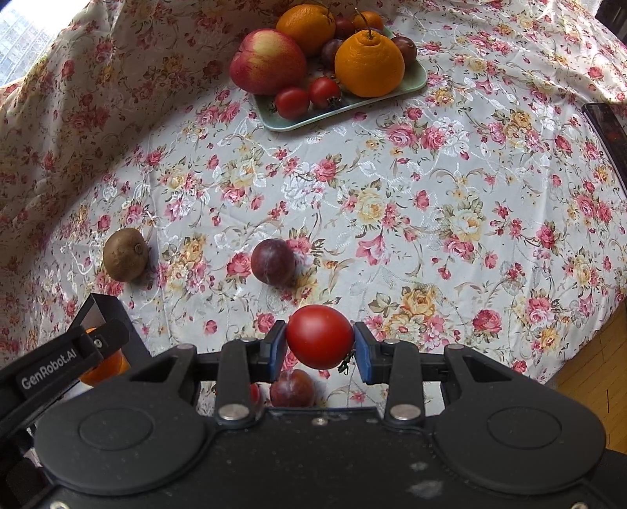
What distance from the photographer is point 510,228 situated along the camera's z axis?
21.8cm

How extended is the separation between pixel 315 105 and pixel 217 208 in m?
0.14

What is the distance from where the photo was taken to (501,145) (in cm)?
23.0

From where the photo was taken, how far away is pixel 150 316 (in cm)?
24.9

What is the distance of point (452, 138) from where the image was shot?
23.9cm

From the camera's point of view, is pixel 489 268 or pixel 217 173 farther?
pixel 217 173

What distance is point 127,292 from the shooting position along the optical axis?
0.847 ft

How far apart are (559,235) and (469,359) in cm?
22.6

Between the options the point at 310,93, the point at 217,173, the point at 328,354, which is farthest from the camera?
the point at 217,173

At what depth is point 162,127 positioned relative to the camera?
29.7 centimetres

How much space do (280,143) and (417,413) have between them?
10.33 inches

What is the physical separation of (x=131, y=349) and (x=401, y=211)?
0.27m

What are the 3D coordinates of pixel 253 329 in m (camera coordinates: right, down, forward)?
(-0.057, 0.060, 0.233)

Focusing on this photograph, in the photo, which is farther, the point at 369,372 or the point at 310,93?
the point at 310,93

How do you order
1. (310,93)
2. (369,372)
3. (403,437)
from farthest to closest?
(310,93)
(369,372)
(403,437)

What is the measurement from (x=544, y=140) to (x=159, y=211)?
16.24 inches

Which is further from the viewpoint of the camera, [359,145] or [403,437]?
[359,145]

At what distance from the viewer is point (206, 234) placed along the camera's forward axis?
256 millimetres

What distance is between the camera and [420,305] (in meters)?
0.22

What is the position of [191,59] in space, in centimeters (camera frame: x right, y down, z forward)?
(-15.2, -23.0, 25.8)

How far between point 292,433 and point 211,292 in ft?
0.70

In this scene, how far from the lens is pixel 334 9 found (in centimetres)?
26.1

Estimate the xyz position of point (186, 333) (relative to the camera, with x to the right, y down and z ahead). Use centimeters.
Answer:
(-12.4, 7.0, 24.0)
